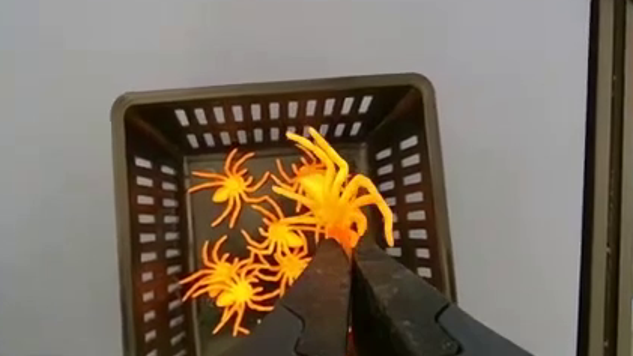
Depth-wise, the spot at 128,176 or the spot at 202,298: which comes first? It's the spot at 128,176.
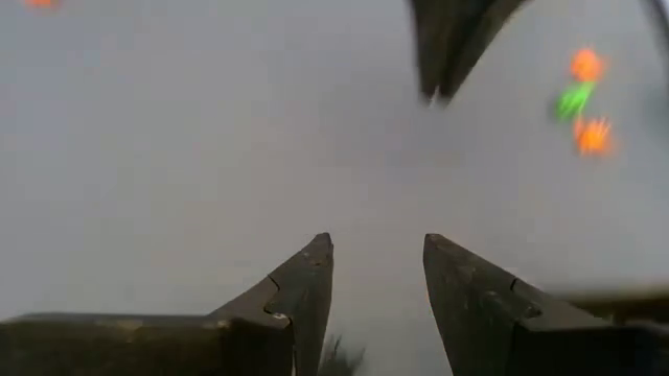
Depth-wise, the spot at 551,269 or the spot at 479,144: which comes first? It's the spot at 551,269.
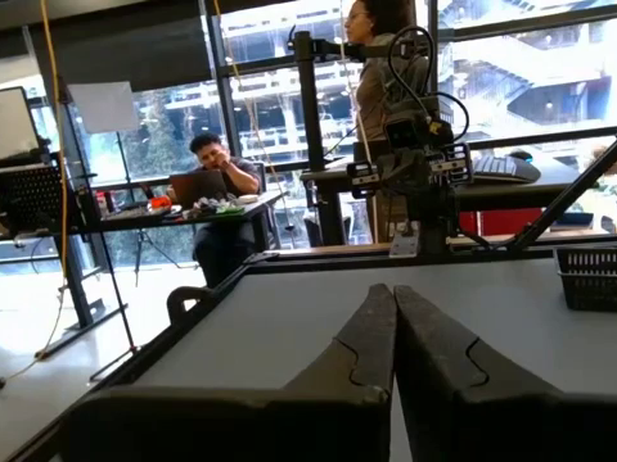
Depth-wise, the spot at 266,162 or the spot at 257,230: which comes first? It's the spot at 257,230.
